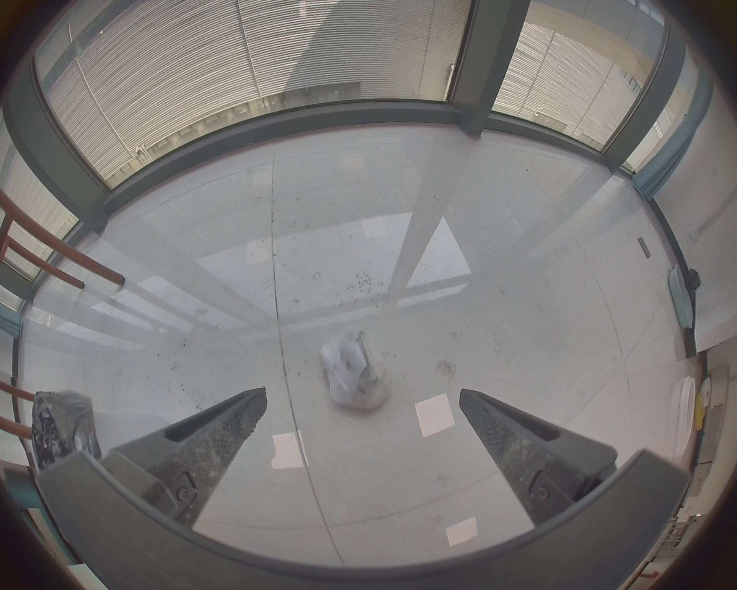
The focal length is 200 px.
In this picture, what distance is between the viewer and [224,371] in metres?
0.286

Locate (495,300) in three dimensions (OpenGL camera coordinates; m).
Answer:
(0.241, -0.010, -0.347)

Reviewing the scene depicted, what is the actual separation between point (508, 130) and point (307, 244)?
974mm

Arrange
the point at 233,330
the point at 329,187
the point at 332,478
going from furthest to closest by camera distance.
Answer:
the point at 329,187, the point at 233,330, the point at 332,478

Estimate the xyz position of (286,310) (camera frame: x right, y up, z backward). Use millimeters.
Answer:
(-140, -26, -331)

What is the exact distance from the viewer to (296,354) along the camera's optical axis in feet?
0.998

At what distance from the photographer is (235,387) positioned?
278 mm

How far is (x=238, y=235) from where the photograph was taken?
384 mm

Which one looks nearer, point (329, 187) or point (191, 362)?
point (191, 362)

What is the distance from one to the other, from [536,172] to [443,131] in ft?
1.216

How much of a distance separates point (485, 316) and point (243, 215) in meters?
0.552

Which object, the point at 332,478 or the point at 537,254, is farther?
the point at 537,254

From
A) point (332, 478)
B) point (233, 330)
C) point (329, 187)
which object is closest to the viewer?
point (332, 478)

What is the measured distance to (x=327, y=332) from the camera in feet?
1.049

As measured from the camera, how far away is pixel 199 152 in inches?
17.81

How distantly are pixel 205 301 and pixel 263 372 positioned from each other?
7.46 inches

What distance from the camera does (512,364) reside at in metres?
0.302

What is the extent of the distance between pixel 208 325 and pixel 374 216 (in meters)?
0.393

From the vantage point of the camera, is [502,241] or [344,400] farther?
[502,241]

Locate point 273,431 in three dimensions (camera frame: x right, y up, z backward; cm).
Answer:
(-14.6, -21.0, -25.8)

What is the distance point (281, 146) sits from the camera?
512mm

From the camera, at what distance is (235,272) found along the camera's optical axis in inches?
13.88

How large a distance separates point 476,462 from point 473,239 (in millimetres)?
416
